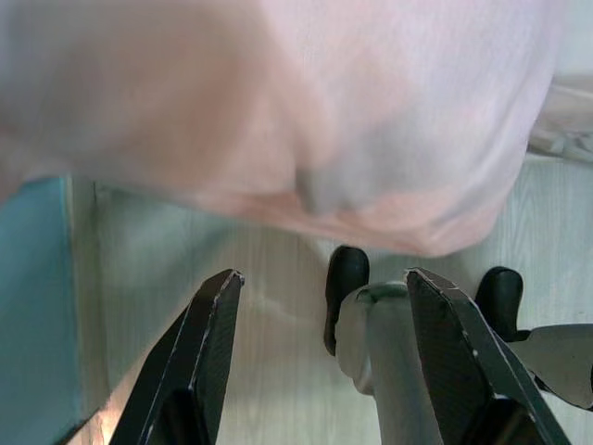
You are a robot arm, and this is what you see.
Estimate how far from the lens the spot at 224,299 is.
around 0.093 metres
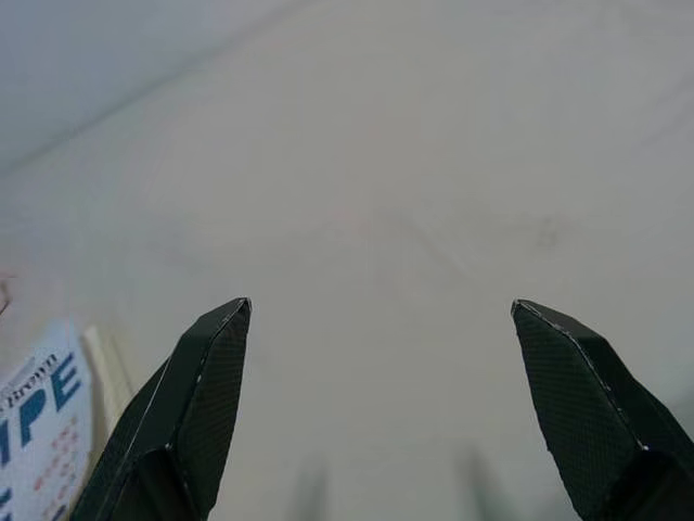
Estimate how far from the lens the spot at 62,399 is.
around 0.317 metres
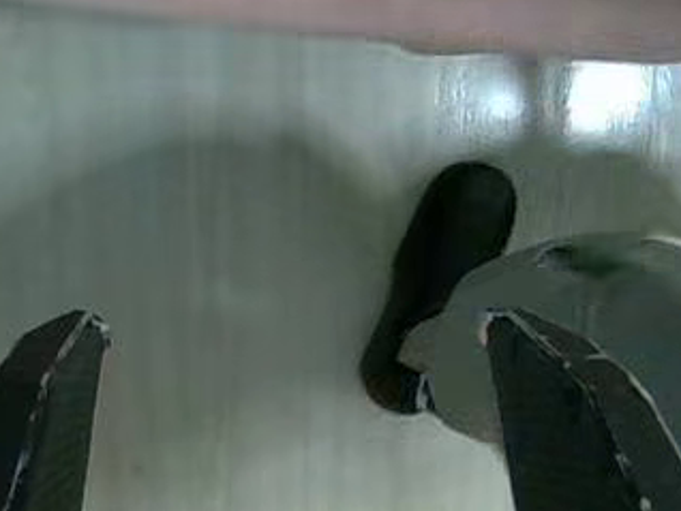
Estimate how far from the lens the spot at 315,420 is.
around 0.672 metres
